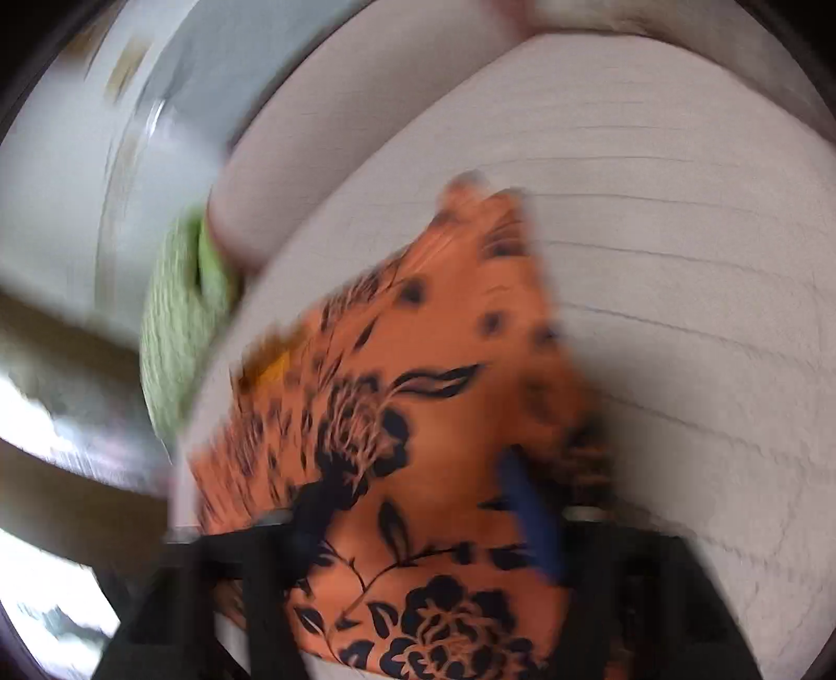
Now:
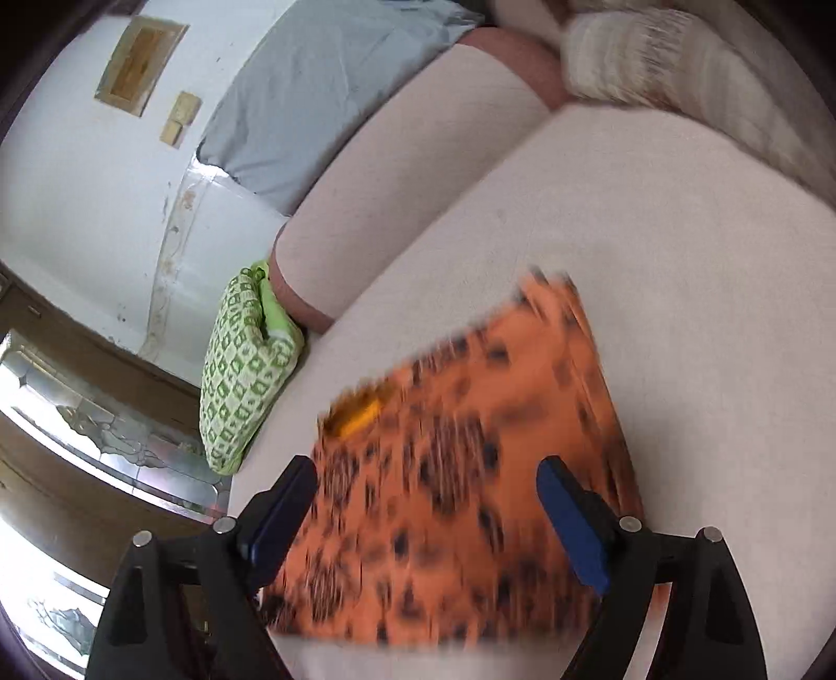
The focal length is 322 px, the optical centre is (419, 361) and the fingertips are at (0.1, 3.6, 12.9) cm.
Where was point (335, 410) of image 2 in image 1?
[245, 363]
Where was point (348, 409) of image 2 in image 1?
[259, 362]
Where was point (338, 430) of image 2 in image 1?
[254, 385]
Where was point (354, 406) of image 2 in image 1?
[263, 357]
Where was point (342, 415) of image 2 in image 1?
[254, 368]
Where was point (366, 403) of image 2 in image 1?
[275, 354]
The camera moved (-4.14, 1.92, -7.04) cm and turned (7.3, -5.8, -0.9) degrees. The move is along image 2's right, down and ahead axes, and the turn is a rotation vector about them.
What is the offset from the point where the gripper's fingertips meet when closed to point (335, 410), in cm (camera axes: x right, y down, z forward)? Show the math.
Match in image 1: (245, 363)
Lens distortion: too large to triangulate
Estimated depth ~ 36.7 cm
Right of the camera ~ -9.8 cm
Down from the camera ~ 5.8 cm
From the fingertips = (right, down, depth) - fingertips = (-9.8, 5.8, 36.7) - (0.1, 3.6, 12.9) = (-9.9, 2.2, 23.8) cm
Would the fingertips close on that exact spot? no
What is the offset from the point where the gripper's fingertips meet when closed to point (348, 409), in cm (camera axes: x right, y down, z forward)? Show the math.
Match in image 1: (259, 362)
Lens distortion: too large to triangulate
Estimated depth ~ 35.5 cm
Right of the camera ~ -8.0 cm
Down from the camera ~ 5.4 cm
From the fingertips = (right, down, depth) - fingertips = (-8.0, 5.4, 35.5) - (0.1, 3.6, 12.9) = (-8.1, 1.8, 22.6) cm
Would the fingertips close on that exact spot? no
